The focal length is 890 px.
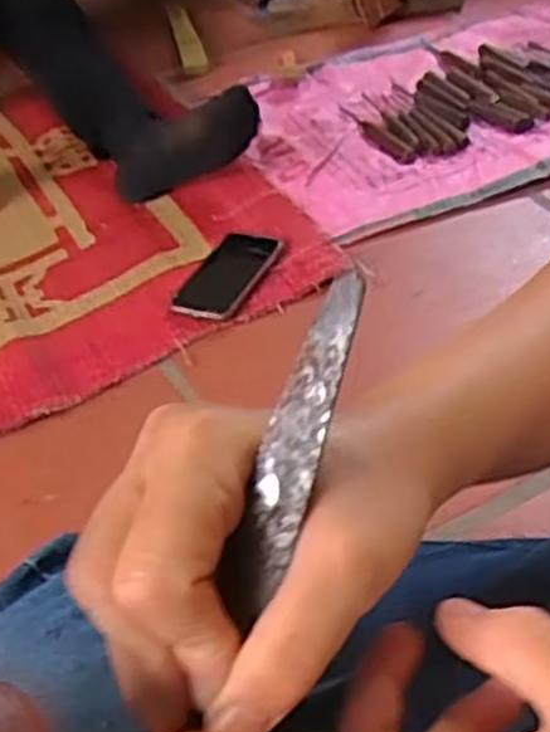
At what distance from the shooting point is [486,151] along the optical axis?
1.165 meters

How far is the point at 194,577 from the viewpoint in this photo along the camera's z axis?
20.3cm

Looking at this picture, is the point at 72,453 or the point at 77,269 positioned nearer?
the point at 72,453

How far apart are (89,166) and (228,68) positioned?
30.5 cm

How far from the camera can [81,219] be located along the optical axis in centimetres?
113.8

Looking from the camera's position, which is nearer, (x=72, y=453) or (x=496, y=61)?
(x=72, y=453)

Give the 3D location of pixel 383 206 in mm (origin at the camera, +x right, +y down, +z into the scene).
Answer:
(131, -187, 1093)

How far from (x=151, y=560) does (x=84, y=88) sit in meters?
1.043

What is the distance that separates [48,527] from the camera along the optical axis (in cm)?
80.2

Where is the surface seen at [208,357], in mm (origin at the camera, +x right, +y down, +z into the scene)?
(-68, -6, 930)

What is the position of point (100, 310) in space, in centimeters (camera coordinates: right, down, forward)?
(-19.3, -5.9, 100.9)

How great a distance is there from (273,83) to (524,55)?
372 millimetres

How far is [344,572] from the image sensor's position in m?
0.210

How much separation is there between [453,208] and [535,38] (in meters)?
0.478

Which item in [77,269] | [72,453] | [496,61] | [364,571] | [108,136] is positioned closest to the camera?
[364,571]

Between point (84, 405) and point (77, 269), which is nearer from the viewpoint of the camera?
point (84, 405)

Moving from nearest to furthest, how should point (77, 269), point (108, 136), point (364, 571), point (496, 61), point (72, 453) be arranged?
point (364, 571), point (72, 453), point (77, 269), point (108, 136), point (496, 61)

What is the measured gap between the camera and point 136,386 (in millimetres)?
901

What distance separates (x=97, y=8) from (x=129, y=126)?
33.31 inches

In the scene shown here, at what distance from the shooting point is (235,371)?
93.5cm

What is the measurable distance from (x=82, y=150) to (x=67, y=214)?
6.46 inches

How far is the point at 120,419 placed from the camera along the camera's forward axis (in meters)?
0.876

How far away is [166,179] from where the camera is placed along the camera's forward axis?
1.142m
